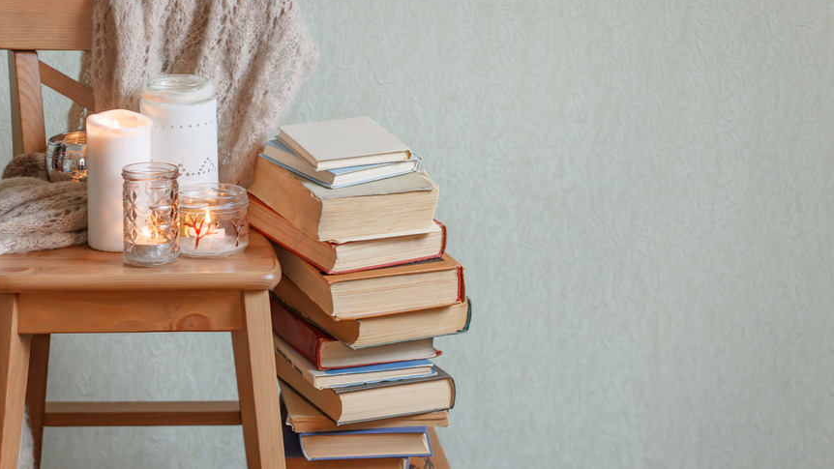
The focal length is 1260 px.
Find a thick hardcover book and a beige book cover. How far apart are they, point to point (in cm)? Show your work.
Thick hardcover book: at (377, 324), depth ≈ 159.6 cm
Beige book cover: at (342, 142), depth ≈ 162.6 cm
Difference in the image plane ≈ 23.5 cm
Depth difference = 162.6 − 159.6 = 3.0 cm
Distance = √(difference in the image plane² + depth difference²) = √(23.5² + 3.0²) = 23.7 cm
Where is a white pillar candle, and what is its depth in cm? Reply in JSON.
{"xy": [107, 167], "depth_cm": 151.9}
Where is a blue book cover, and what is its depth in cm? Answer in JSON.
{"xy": [364, 446], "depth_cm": 168.5}
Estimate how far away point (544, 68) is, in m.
2.195
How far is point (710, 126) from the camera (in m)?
2.257
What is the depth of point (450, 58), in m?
2.173
